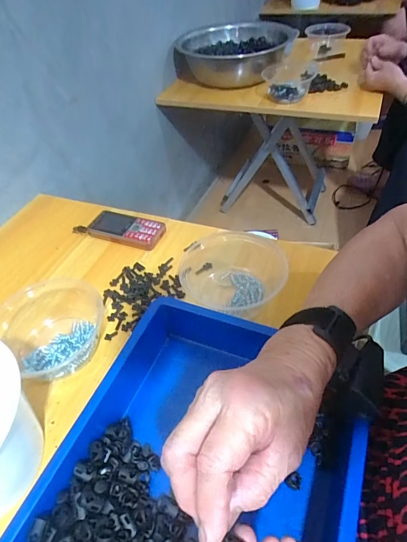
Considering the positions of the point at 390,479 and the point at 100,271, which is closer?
the point at 390,479

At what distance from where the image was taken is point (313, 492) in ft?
1.07

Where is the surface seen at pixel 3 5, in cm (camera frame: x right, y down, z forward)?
(-32.4, -42.9, 58.0)

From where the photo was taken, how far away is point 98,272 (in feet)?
1.83

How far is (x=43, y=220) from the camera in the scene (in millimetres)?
666

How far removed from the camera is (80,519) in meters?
0.30

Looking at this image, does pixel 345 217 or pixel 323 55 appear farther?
pixel 345 217

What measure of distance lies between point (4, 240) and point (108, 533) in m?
0.52

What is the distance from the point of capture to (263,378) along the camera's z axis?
23.0cm

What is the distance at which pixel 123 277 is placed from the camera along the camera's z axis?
545mm

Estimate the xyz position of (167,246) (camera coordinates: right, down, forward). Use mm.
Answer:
(-58, -40, 581)

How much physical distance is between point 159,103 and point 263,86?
0.30 metres

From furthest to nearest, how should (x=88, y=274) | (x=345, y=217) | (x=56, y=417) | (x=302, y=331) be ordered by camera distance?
(x=345, y=217) > (x=88, y=274) > (x=56, y=417) > (x=302, y=331)

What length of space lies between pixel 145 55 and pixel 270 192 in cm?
73.9

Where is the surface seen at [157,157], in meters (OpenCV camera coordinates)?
(-0.155, -0.383, 1.204)

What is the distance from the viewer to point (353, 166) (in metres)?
1.57

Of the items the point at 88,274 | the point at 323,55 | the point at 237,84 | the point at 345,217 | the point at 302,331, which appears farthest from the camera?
the point at 345,217

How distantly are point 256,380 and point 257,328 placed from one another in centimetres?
16.7

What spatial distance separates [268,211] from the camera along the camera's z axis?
1.44 m

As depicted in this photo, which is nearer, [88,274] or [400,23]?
[88,274]

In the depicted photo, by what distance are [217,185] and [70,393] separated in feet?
4.20

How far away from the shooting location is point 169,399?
40.5 cm

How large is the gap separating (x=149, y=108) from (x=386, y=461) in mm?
1062
